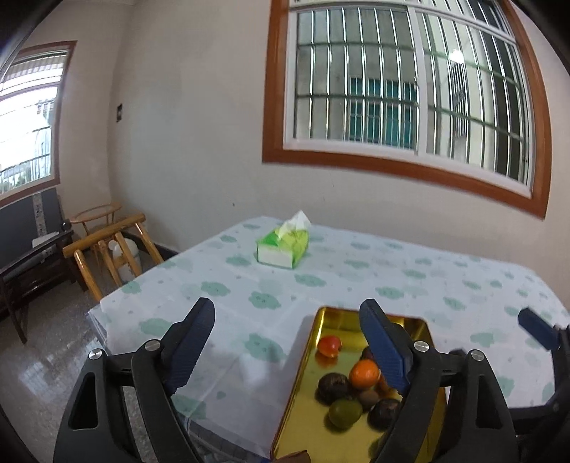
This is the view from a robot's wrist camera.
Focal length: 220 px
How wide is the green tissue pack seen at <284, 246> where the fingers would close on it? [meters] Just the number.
0.104
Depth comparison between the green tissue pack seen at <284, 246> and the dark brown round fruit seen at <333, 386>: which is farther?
green tissue pack
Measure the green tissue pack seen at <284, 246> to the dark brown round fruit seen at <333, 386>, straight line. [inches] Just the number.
13.3
